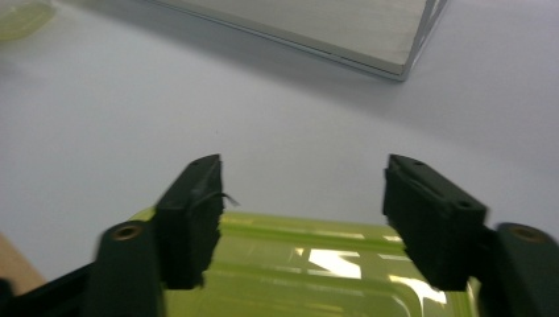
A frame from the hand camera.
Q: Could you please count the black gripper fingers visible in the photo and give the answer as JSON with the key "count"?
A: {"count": 2}
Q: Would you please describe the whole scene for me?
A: A black gripper reaches in from the bottom of the photo over a smooth white surface, with a shiny yellow-green container below and between its fingers. At the top is part of a pale, straight-edged object with a rounded corner, and part of another yellowish-green object shows in the top left corner.
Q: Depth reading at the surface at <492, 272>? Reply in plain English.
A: The camera is separated from the surface at <492, 272> by 6.2 centimetres.
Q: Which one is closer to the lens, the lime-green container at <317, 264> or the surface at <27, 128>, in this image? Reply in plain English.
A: Of the two, the lime-green container at <317, 264> and the surface at <27, 128>, the one nearest the camera is the lime-green container at <317, 264>.
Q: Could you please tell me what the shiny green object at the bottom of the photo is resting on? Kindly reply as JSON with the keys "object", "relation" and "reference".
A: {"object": "shiny green object", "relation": "on", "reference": "white surface"}
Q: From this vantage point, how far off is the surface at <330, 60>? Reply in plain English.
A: The surface at <330, 60> is at a depth of 24.7 centimetres.
